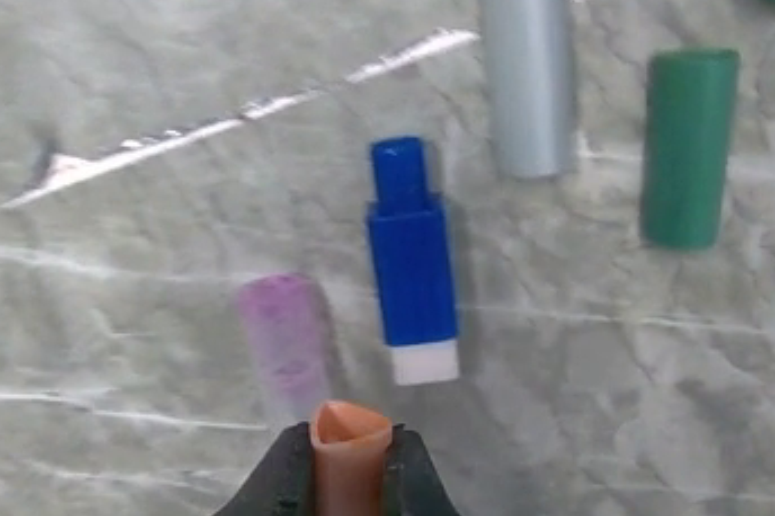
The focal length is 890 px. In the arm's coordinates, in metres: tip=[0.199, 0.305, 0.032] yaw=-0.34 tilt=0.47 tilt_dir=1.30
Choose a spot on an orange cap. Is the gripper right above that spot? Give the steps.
Orange cap: at (348, 433)
Going straight down, the gripper lands at: (357, 398)
Gap right in the image ≈ 0.000 m
Gap up in the image ≈ 0.008 m (measured parallel to the ground, though from here the point appears below the landing spot)
Image right, in the arm's axes = (cos(yaw), sin(yaw)) = (cos(-0.34), sin(-0.34)) = (0.943, -0.333)
Image up, in the arm's axes = (-sin(yaw), cos(yaw)) = (0.333, 0.943)
Move = gap right · image right + gap up · image up = 0.000 · (0.943, -0.333) + 0.008 · (0.333, 0.943) = (0.003, 0.008) m
Target = tip + move = (0.199, 0.305) + (0.003, 0.008) = (0.202, 0.313) m
Length of the move = √(0.003² + 0.008²) = 0.009 m
Lined up (within 0.02 m)? 0.009 < 0.02, so yes
